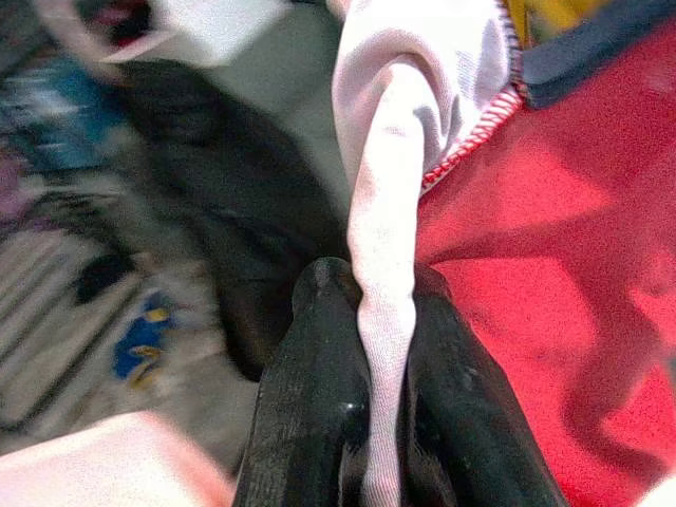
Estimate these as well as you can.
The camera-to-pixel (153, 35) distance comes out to 88 centimeters.
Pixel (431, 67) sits 8 centimeters from the camera.
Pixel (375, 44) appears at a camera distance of 8 centimeters.
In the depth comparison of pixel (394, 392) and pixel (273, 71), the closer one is pixel (394, 392).
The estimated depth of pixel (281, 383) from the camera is 6 centimeters.
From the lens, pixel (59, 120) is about 94 centimeters away.
